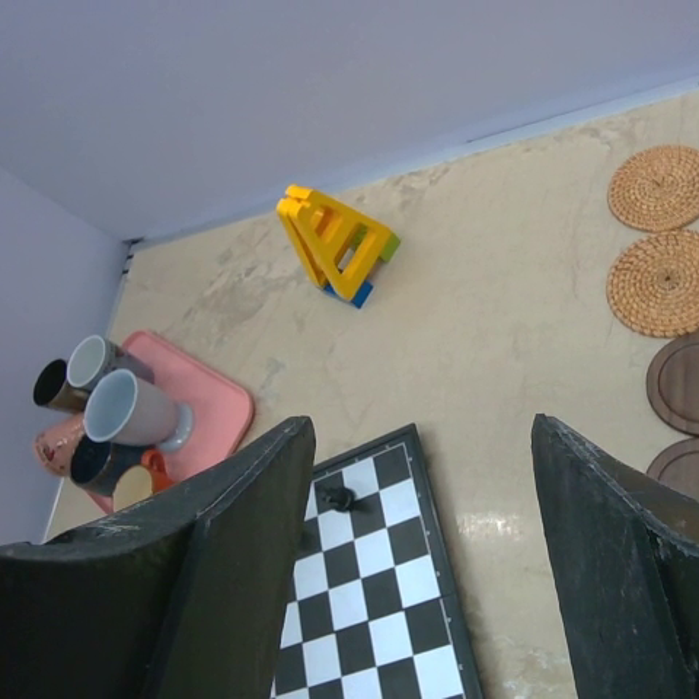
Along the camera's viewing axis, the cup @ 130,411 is 630 millimetres out.
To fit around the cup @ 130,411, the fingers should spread 76 millimetres.
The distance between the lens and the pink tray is 700 millimetres.
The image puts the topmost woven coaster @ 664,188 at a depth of 548 millimetres.
